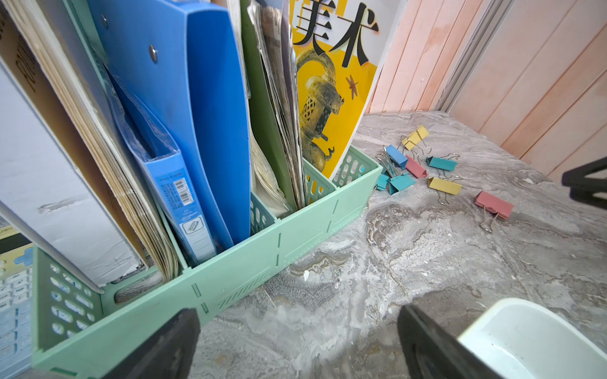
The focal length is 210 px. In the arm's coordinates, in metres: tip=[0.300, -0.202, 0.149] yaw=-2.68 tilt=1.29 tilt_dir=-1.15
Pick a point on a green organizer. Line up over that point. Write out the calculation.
Green organizer: at (87, 332)
Where the gripper would land: (280, 373)
Offset right in the picture ≈ -0.118 m
Offset up in the picture ≈ 0.004 m
Picture right, in the arm's axes = (cos(yaw), sin(yaw)) = (cos(-2.68), sin(-2.68)) = (-0.895, -0.445)
Picture up, in the arm's axes = (-sin(yaw), cos(yaw)) = (0.445, -0.895)
Move = offset right × picture right + offset up × picture up = -0.118 × (-0.895, -0.445) + 0.004 × (0.445, -0.895) = (0.107, 0.049) m
Goal = tip + move = (0.300, -0.202) + (0.107, 0.049) = (0.407, -0.153) m
Distance to move = √(0.107² + 0.049²) = 0.118 m
Lined up to begin with (within 0.02 m)? 0.118 ≥ 0.02, so no
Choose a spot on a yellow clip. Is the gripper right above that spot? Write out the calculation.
Yellow clip: at (439, 184)
Where the gripper would land: (280, 373)
Offset right in the picture ≈ 0.279 m
Offset up in the picture ≈ 0.259 m
Picture right, in the arm's axes = (cos(yaw), sin(yaw)) = (cos(-2.68), sin(-2.68)) = (-0.895, -0.445)
Picture up, in the arm's axes = (-sin(yaw), cos(yaw)) = (0.445, -0.895)
Move = offset right × picture right + offset up × picture up = 0.279 × (-0.895, -0.445) + 0.259 × (0.445, -0.895) = (-0.134, -0.356) m
Goal = tip + move = (0.300, -0.202) + (-0.134, -0.356) = (0.166, -0.558) m
Distance to move = √((-0.134)² + (-0.356)²) = 0.380 m
Lined up (within 0.02 m)? 0.380 ≥ 0.02, so no
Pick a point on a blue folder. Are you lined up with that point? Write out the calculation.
Blue folder: at (213, 127)
Where the gripper would land: (280, 373)
Offset right in the picture ≈ -0.060 m
Offset up in the picture ≈ 0.101 m
Picture right, in the arm's axes = (cos(yaw), sin(yaw)) = (cos(-2.68), sin(-2.68)) = (-0.895, -0.445)
Picture up, in the arm's axes = (-sin(yaw), cos(yaw)) = (0.445, -0.895)
Move = offset right × picture right + offset up × picture up = -0.060 × (-0.895, -0.445) + 0.101 × (0.445, -0.895) = (0.099, -0.064) m
Goal = tip + move = (0.300, -0.202) + (0.099, -0.064) = (0.399, -0.266) m
Distance to move = √(0.099² + (-0.064)²) = 0.118 m
Lined up (within 0.02 m)? 0.118 ≥ 0.02, so no
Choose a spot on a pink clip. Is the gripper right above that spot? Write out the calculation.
Pink clip: at (494, 204)
Where the gripper would land: (280, 373)
Offset right in the picture ≈ 0.362 m
Offset up in the picture ≈ 0.222 m
Picture right, in the arm's axes = (cos(yaw), sin(yaw)) = (cos(-2.68), sin(-2.68)) = (-0.895, -0.445)
Picture up, in the arm's axes = (-sin(yaw), cos(yaw)) = (0.445, -0.895)
Move = offset right × picture right + offset up × picture up = 0.362 × (-0.895, -0.445) + 0.222 × (0.445, -0.895) = (-0.225, -0.360) m
Goal = tip + move = (0.300, -0.202) + (-0.225, -0.360) = (0.075, -0.562) m
Distance to move = √((-0.225)² + (-0.360)²) = 0.425 m
Lined up (within 0.02 m)? 0.425 ≥ 0.02, so no
